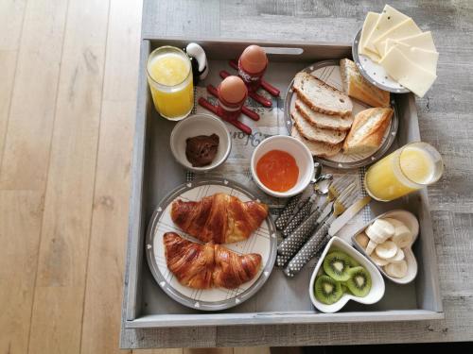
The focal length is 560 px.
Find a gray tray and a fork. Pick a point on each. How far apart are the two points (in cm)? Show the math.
Gray tray: at (276, 287), depth ≈ 91.4 cm
Fork: at (321, 232), depth ≈ 91.8 cm
Difference across the image ≈ 11.5 cm
Depth difference = 91.8 − 91.4 = 0.4 cm
Straight-line distance = √(difference across the image² + depth difference²) = √(11.5² + 0.4²) = 11.5 cm
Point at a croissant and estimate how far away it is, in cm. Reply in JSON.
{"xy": [208, 263], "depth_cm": 87.9}
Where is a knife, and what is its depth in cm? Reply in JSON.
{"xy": [322, 238], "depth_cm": 91.8}
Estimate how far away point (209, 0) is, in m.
1.056
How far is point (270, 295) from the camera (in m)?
0.910
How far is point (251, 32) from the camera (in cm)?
105.0
